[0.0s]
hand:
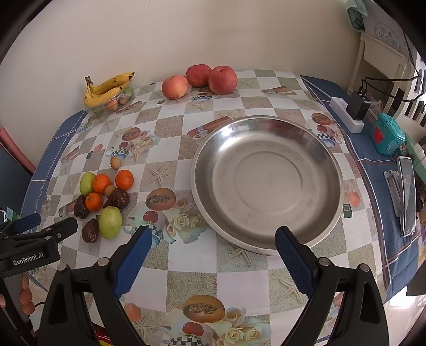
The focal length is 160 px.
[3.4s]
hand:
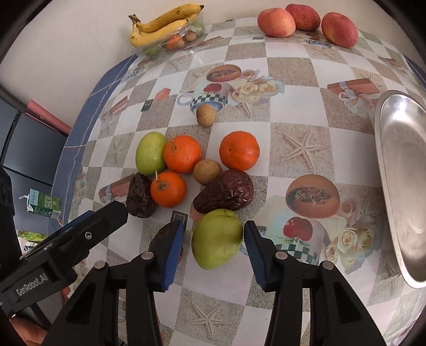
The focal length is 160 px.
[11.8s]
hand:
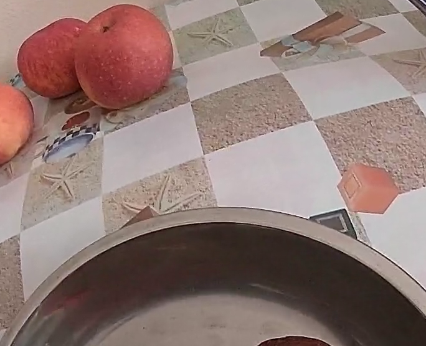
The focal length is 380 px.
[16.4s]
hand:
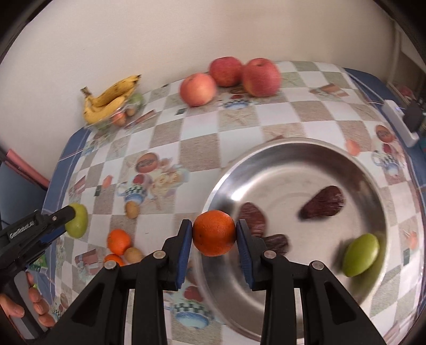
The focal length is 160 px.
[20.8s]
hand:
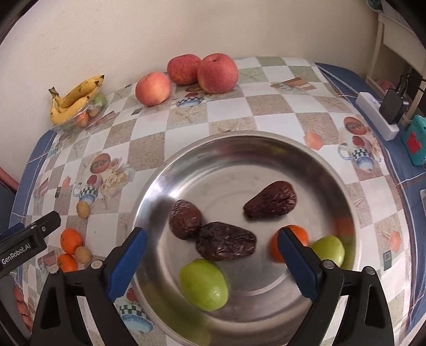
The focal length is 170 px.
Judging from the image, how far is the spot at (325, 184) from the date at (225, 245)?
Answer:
0.124 m
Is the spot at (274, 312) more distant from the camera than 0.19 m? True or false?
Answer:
false
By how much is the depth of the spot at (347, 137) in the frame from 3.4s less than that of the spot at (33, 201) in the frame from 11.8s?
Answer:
0.129 m
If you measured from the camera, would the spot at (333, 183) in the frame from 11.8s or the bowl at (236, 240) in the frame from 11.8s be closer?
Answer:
the bowl at (236, 240) in the frame from 11.8s
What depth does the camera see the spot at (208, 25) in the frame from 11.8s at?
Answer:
0.341 m
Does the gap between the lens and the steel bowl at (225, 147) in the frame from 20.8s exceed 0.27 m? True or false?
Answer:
false
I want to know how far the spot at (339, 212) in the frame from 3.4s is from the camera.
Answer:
0.112 m
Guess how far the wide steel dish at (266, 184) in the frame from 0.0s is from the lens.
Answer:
0.242 m
